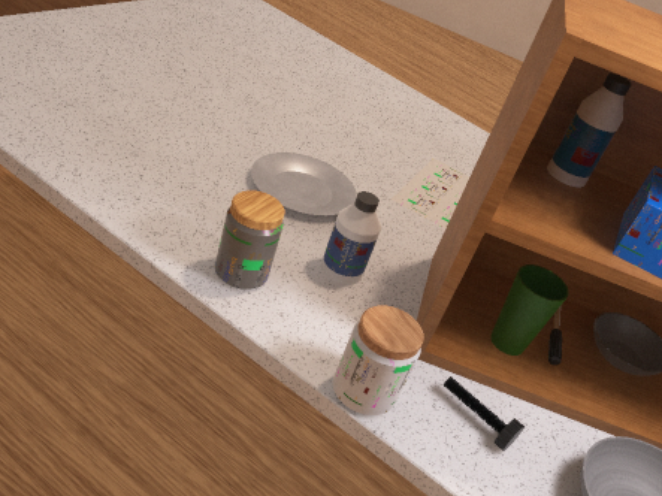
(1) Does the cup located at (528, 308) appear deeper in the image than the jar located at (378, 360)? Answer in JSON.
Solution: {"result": true}
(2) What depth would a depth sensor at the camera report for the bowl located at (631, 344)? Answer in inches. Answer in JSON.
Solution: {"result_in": 40.6}
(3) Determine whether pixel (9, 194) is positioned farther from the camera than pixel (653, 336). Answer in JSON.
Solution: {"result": true}
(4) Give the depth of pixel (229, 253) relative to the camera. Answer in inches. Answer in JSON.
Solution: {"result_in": 35.3}
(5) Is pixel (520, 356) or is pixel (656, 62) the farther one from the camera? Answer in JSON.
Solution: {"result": "pixel (520, 356)"}
